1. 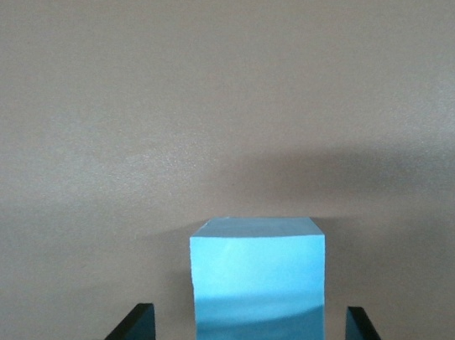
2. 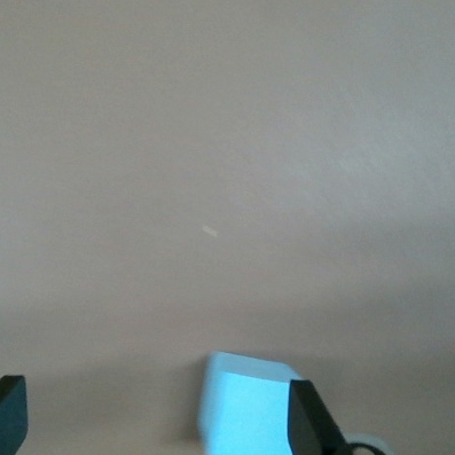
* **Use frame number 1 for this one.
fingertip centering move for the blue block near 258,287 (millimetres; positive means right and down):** 4, -25
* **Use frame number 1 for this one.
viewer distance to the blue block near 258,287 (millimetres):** 147
